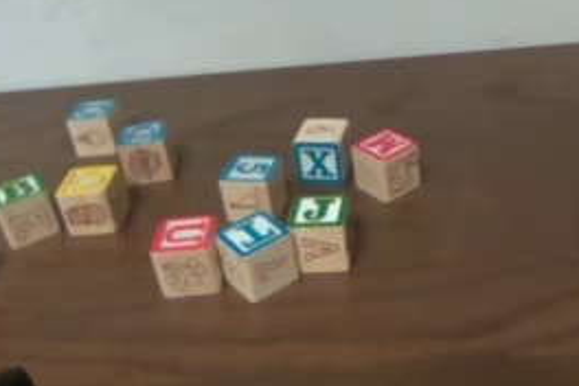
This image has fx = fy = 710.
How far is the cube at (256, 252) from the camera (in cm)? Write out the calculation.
True size: about 4.0 cm
Opposite edges: (242, 219), (273, 292)
Apparent size = sqrt((273 - 242)^2 + (292 - 219)^2) = 79 px
Depth = focal length * true size / apparent size = 710 * 4.0 / 79 = 35.9 cm
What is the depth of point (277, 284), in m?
0.368
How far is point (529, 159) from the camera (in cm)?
46.3
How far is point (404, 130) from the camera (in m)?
0.509
